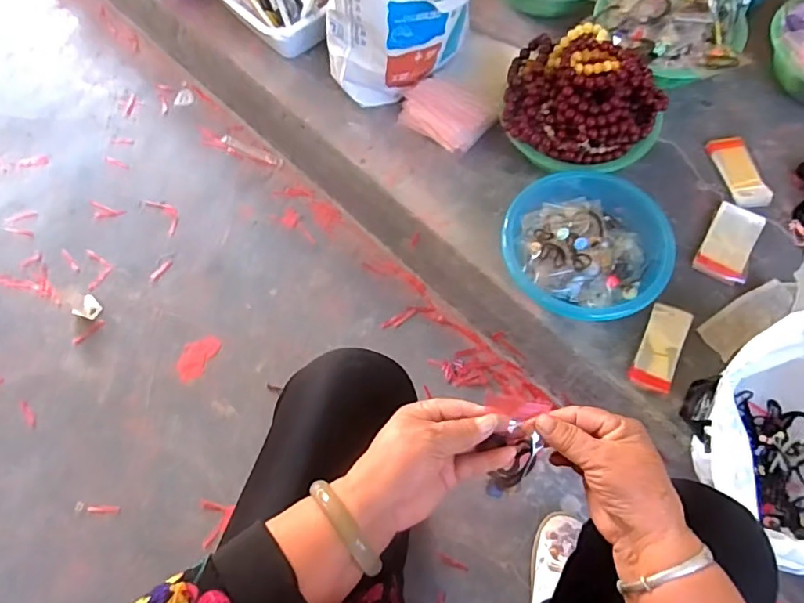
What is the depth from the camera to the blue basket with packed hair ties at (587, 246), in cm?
75.4
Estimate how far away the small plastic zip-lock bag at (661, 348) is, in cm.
73.2
